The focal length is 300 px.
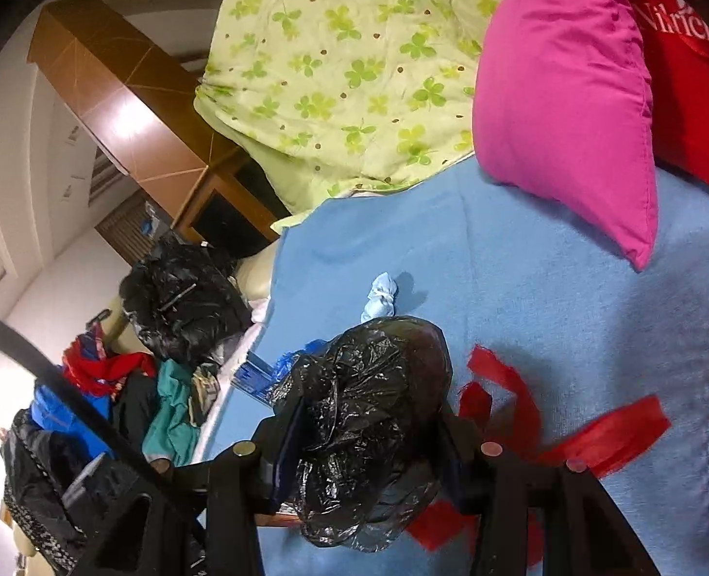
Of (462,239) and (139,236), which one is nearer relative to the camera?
(462,239)

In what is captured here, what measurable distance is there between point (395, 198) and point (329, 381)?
606 millimetres

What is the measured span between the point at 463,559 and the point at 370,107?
0.987 meters

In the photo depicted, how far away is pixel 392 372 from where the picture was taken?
0.102 meters

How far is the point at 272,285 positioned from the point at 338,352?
67.0 cm

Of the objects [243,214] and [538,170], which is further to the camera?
[243,214]

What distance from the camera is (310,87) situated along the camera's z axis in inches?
31.94

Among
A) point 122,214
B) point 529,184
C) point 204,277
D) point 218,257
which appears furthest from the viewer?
point 122,214

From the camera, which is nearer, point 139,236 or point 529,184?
point 529,184

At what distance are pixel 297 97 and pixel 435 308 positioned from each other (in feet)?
2.920

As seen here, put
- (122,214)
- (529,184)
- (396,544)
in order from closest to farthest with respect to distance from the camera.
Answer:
1. (396,544)
2. (529,184)
3. (122,214)

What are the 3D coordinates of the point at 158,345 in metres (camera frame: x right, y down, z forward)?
(-0.566, 0.152, 0.714)

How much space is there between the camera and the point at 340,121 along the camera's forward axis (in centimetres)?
83.4

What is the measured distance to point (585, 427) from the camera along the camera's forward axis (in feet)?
0.434

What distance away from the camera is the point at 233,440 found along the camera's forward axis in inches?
16.83

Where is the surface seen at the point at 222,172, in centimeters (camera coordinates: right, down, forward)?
(-47.7, -42.7, 95.2)

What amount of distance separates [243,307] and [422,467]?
0.821 meters

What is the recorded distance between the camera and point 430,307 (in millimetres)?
324

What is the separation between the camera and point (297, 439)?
0.293 feet

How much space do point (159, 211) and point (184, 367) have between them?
4.087m

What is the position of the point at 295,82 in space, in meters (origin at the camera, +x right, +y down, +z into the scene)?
(-0.197, -0.689, 0.812)

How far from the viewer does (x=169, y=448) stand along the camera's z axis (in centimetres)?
50.5

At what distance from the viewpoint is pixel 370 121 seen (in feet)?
2.624
